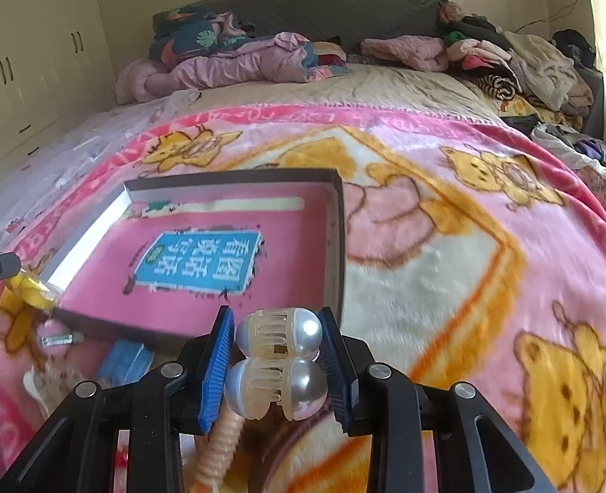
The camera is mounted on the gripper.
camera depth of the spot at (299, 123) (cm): 56.7
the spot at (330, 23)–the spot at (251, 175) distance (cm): 177.8
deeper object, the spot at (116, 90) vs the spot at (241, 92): spot at (116, 90)
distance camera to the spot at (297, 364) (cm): 9.6
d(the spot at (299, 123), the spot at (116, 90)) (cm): 147.0
